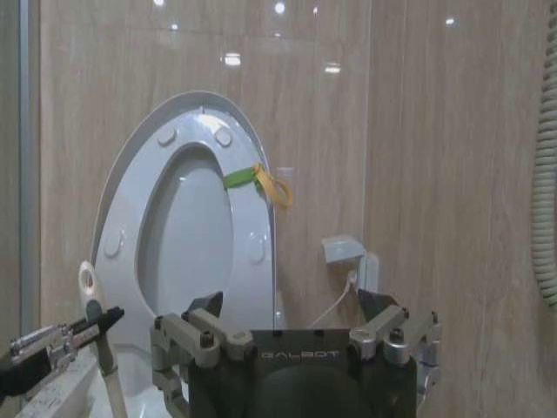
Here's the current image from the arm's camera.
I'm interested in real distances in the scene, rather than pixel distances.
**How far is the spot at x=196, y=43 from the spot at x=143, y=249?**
~55.0 centimetres

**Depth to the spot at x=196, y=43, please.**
~89.5 centimetres

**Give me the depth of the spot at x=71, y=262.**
~87.5 centimetres

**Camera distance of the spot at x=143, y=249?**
~60.1 centimetres

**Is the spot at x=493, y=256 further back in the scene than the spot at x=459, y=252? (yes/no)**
No

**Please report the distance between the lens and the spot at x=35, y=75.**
~87.5 centimetres

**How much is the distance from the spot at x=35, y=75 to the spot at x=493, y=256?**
~122.3 centimetres

